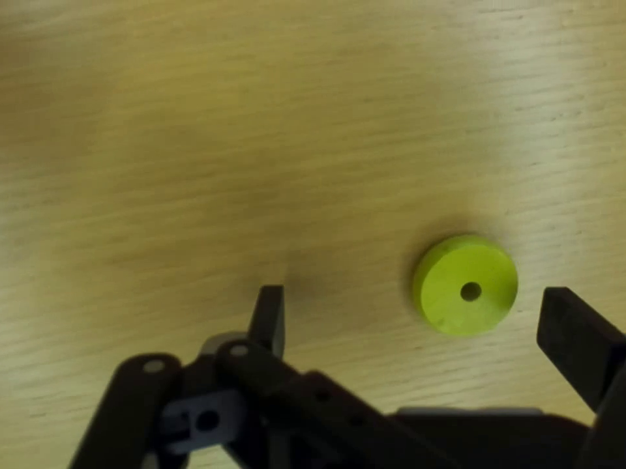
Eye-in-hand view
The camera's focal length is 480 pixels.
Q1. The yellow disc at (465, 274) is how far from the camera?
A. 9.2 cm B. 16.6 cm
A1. B.

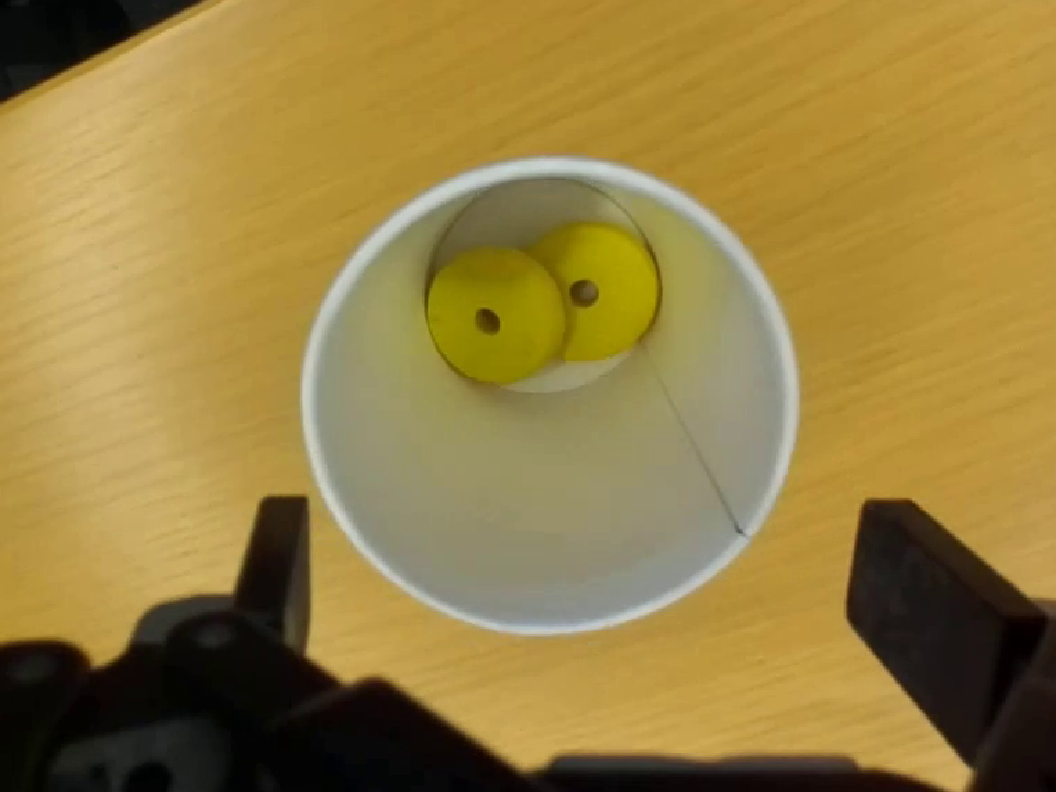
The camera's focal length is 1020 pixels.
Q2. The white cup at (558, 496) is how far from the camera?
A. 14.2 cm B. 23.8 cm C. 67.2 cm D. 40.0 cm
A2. B.

